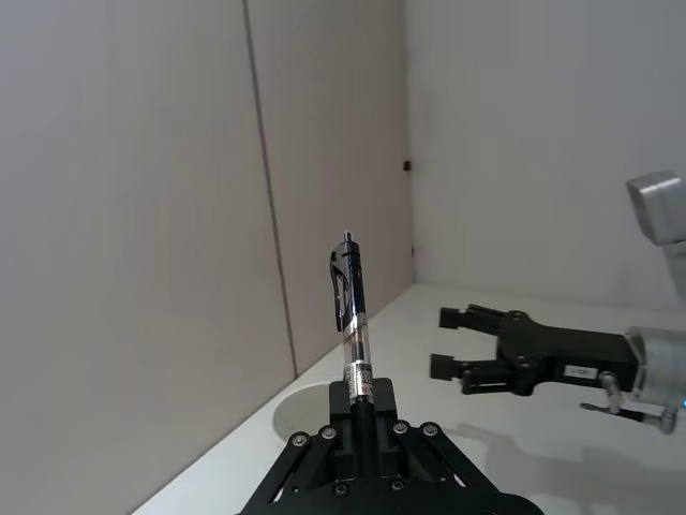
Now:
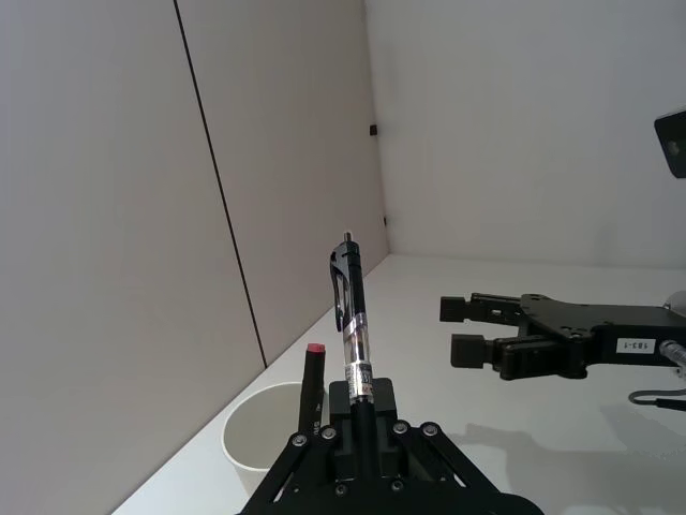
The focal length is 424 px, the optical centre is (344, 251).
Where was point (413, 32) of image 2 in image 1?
[449, 80]
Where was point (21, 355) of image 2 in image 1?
[103, 336]
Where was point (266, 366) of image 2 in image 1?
[296, 376]
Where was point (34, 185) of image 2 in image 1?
[129, 192]
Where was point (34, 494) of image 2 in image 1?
[99, 461]
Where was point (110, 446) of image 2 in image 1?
[161, 430]
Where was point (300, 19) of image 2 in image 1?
[350, 65]
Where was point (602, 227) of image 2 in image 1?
[623, 269]
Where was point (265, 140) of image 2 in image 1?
[313, 168]
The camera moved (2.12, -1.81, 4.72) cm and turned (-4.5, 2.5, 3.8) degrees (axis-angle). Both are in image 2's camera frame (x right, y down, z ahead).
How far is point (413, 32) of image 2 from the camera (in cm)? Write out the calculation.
Same point in image 1: (449, 80)
Lens distortion: small
With the camera's turn undone = (449, 80) rotated by (4.5, -2.5, -3.8) degrees = (420, 36)
Shift in x = 420 - 413 = 7 px, too small to triangulate
Depth by eye ≈ 69.9 cm
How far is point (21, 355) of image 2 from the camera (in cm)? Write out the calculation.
Same point in image 1: (103, 336)
Lens distortion: small
With the camera's turn undone = (103, 336) rotated by (4.5, -2.5, -3.8) degrees = (87, 320)
Shift in x = 87 - 21 = 66 px
Pixels from centre = 87 - 344 = -257 px
Depth = (focal length · move right - pixels from centre · move ahead) / shift = (424 · 2.12 - (-257) · 4.72) / 66 = (898.88 - (-1213.04)) / 66 = 2111.92 / 66 = 32.0 cm
